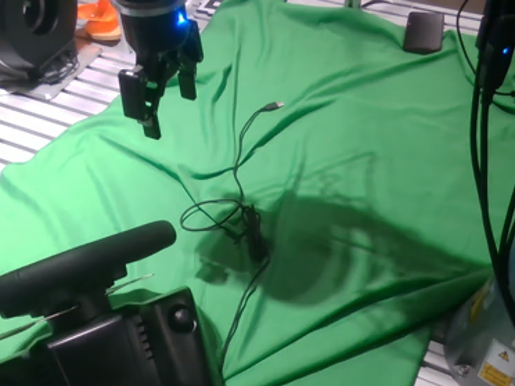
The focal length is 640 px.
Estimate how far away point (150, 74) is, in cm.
74.8
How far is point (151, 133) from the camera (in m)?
0.796
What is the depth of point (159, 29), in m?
0.711
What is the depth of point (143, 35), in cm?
71.6
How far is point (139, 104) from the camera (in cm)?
74.5
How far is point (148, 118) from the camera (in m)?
0.778
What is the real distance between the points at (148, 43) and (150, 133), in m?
0.117
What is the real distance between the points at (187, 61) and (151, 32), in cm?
9.4
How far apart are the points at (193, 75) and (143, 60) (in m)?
0.110
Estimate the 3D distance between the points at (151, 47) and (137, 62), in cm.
3.0
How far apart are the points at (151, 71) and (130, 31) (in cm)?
5.0
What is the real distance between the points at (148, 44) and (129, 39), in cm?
2.8
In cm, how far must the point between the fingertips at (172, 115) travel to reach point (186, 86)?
4.6
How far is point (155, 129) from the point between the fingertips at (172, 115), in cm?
5.2
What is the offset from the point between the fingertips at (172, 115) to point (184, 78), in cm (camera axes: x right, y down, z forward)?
1.6, -5.0, 0.2
